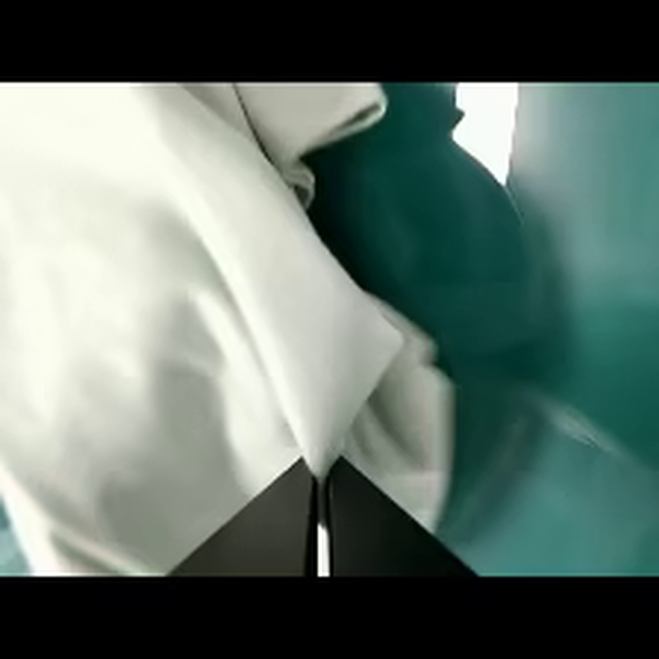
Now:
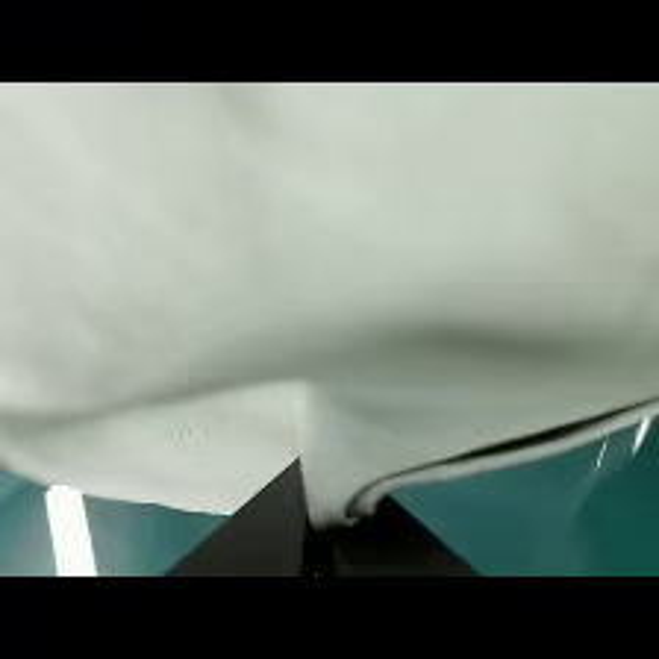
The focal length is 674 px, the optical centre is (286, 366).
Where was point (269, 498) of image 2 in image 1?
on the gripper
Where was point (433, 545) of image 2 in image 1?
on the gripper
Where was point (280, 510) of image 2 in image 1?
on the gripper
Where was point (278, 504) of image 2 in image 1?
on the gripper
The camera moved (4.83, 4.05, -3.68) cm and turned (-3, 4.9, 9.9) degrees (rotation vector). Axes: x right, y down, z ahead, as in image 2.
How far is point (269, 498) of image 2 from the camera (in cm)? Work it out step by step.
In image 1: it moves with the camera, so can't triangulate
Estimated depth: about 13.6 cm
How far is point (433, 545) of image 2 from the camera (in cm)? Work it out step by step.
In image 1: it moves with the camera, so can't triangulate
Estimated depth: about 11.3 cm
